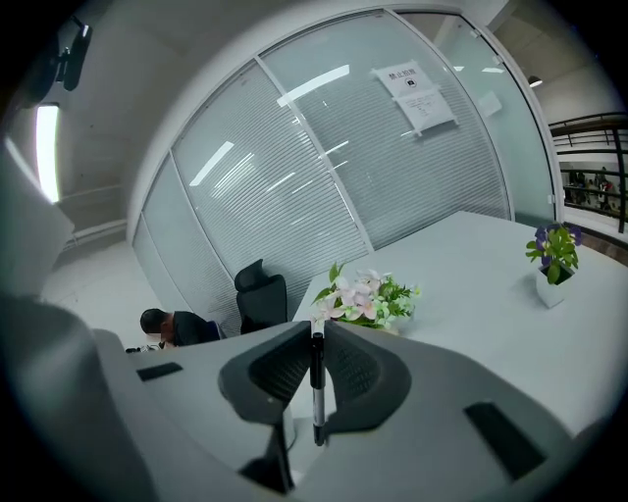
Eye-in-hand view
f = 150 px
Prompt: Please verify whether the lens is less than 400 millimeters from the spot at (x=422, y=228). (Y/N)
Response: N

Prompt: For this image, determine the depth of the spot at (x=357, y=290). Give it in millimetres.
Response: 263

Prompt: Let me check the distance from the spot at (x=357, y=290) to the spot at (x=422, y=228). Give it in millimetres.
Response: 761

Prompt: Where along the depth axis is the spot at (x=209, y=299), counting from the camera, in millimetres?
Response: 1333

